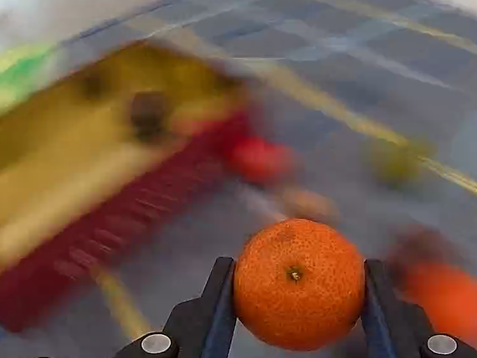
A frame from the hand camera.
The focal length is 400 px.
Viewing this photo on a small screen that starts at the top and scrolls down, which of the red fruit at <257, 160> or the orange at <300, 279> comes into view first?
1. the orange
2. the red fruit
2
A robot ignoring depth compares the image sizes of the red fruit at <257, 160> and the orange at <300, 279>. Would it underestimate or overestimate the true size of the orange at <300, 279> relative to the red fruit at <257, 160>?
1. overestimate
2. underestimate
1
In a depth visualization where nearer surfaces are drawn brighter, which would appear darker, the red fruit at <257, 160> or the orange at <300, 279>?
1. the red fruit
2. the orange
1
